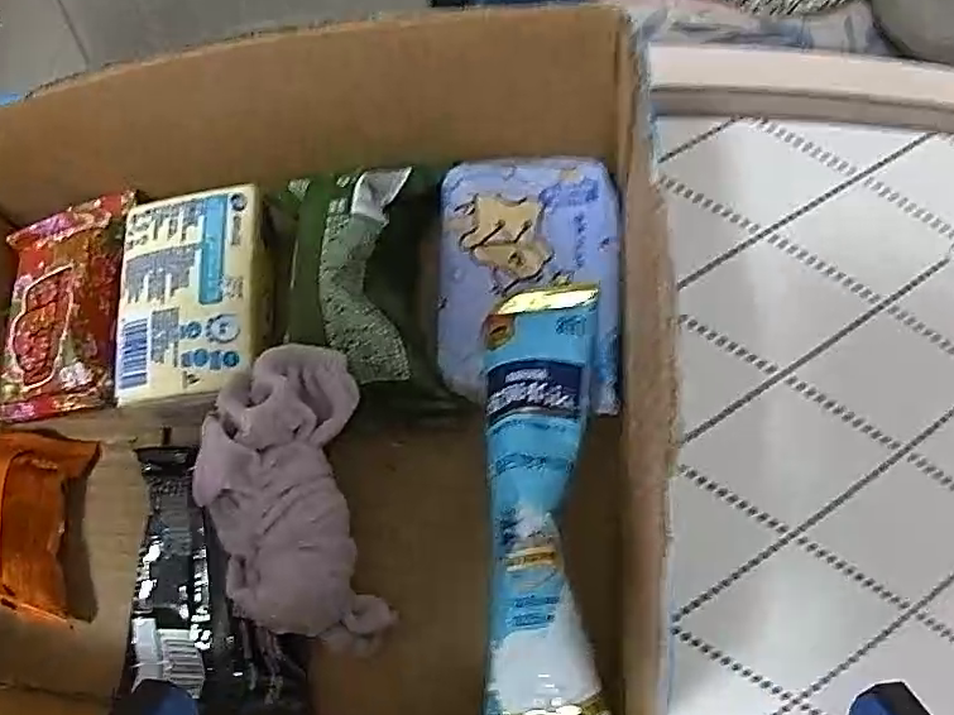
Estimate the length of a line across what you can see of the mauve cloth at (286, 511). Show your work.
Actual size ≈ 9.7 cm
Endpoints: (261, 354), (307, 639)
Apparent size = √((307 − 261)² + (639 − 354)²) = 289 px
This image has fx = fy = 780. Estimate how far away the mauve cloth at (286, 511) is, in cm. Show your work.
Distance = focal length × actual size / apparent size = 780 × 9.7 / 289 = 26.2 cm
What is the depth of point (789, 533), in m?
0.284
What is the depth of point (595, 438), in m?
0.286
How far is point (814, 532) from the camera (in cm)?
28.4
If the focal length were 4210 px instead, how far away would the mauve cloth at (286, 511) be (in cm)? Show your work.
Distance = focal length × actual size / apparent size = 4210 × 9.7 / 289 = 141.3 cm
